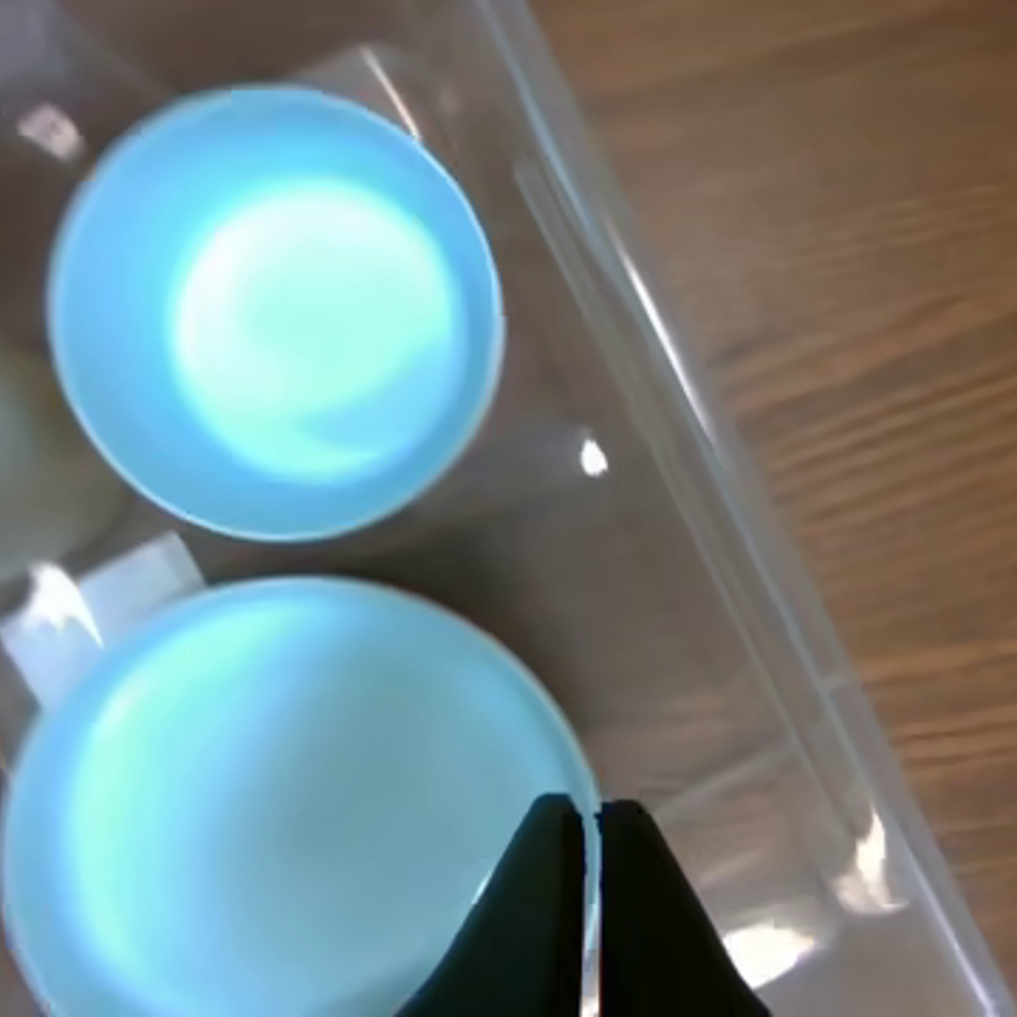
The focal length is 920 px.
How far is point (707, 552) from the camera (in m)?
0.327
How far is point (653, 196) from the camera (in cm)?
31.8
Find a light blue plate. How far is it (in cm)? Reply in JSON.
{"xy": [289, 766], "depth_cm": 31.3}
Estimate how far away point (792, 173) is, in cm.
31.9
